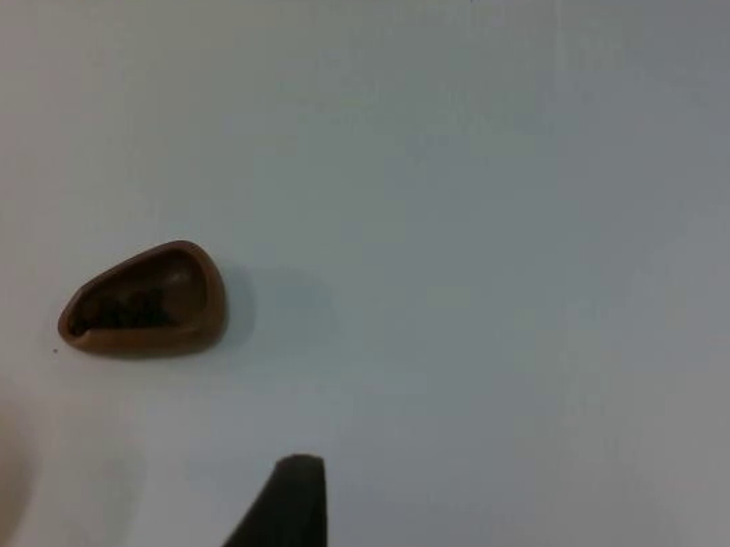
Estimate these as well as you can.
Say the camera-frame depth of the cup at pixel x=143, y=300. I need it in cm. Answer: 49.2 centimetres
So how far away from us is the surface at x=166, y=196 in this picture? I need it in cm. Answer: 56.4 centimetres
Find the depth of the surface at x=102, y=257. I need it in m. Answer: 0.529 metres
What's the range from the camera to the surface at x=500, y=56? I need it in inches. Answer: 25.9 inches
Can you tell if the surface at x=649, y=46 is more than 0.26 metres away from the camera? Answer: Yes
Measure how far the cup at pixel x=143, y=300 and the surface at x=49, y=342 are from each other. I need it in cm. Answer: 5.9 centimetres
